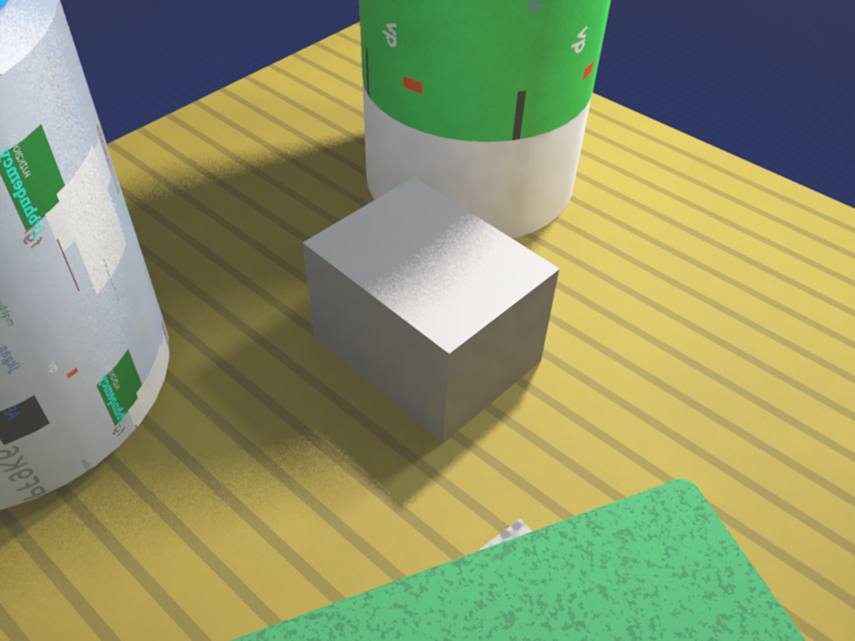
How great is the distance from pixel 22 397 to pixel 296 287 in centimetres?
9.6

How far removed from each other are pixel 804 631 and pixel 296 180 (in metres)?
0.209

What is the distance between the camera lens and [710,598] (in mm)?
153

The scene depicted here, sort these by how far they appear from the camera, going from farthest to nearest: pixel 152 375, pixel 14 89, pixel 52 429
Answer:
pixel 152 375 → pixel 52 429 → pixel 14 89

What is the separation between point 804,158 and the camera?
1537 mm

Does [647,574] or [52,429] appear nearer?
[647,574]

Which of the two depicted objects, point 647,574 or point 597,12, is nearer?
point 647,574

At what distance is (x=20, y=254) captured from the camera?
15.1 cm

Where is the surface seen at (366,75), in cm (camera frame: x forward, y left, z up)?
(24.9, 1.9, 7.7)

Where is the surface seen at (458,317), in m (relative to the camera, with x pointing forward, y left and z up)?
(0.192, -0.008, 0.001)

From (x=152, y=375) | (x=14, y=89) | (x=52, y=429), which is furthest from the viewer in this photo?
(x=152, y=375)

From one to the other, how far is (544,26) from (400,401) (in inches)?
4.28

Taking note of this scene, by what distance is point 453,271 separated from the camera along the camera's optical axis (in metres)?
0.203

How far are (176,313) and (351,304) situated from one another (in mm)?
66

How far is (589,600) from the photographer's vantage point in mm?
152

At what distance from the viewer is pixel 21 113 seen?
0.461 ft

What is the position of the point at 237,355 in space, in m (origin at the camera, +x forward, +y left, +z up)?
(0.230, 0.055, -0.010)

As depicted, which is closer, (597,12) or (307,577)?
(307,577)

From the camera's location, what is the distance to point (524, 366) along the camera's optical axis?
0.737ft

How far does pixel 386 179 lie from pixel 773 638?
17.7 cm

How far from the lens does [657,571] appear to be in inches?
6.15

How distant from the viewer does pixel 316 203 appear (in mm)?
279

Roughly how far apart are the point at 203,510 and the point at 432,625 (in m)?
0.075
